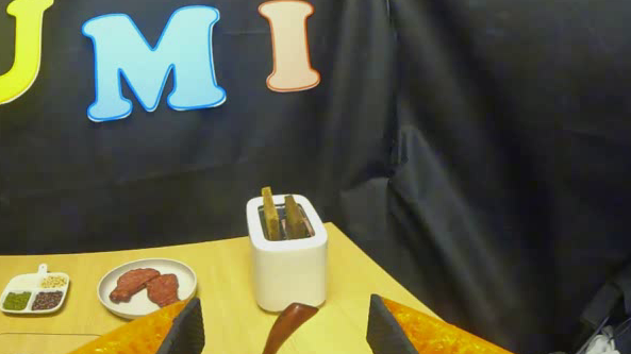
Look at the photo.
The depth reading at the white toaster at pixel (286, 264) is 51 centimeters.
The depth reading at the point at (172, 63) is 77 centimeters.
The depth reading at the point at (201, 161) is 87 centimeters.
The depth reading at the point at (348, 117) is 104 centimeters.
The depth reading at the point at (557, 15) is 56 centimeters.
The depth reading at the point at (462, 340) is 10 centimeters.
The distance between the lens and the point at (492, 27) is 73 centimeters.
